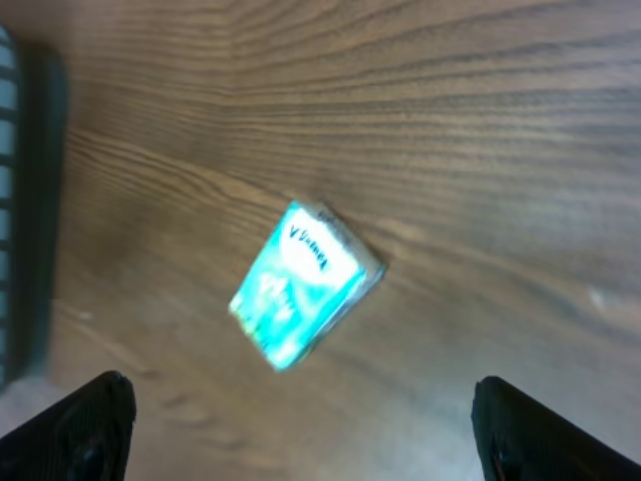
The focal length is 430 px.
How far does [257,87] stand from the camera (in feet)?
0.828

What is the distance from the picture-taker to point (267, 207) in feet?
0.832

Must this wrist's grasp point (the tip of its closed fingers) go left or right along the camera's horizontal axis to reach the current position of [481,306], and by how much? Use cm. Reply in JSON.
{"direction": "right", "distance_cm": 7.2}

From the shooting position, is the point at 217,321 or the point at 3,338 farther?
the point at 3,338

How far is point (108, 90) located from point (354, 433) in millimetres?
310

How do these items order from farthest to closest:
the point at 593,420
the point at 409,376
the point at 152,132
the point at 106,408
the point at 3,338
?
the point at 3,338 > the point at 152,132 > the point at 409,376 > the point at 593,420 > the point at 106,408

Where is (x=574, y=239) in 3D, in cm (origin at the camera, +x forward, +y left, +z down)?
(16.8, -9.8, 0.0)

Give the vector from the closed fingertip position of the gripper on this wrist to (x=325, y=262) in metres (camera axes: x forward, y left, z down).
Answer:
(0.106, -0.004, -0.024)

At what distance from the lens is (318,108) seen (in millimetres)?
230

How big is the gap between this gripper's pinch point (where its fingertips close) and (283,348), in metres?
0.125

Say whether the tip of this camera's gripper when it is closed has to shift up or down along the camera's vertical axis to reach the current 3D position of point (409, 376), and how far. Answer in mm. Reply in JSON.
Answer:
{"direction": "down", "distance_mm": 31}

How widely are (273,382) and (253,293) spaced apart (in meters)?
0.068

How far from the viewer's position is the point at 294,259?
20.9cm

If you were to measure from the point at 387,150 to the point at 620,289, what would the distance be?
111 millimetres

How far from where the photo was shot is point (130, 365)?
13.69 inches

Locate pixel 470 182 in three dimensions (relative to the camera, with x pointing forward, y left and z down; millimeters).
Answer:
(189, -65, -25)

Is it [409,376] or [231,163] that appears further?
[231,163]

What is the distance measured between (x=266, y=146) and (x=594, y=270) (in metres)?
0.174

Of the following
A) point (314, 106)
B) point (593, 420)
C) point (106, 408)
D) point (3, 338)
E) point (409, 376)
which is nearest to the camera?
point (106, 408)

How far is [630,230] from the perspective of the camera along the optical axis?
15.8 centimetres

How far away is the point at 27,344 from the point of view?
41.1 cm

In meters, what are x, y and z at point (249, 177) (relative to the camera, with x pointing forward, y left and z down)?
(0.260, 0.043, -0.038)

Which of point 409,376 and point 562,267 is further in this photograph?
point 409,376

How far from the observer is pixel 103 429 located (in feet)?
0.270

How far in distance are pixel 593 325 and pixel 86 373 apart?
399 millimetres

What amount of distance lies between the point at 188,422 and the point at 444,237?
0.756 ft

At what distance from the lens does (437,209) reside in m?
0.198
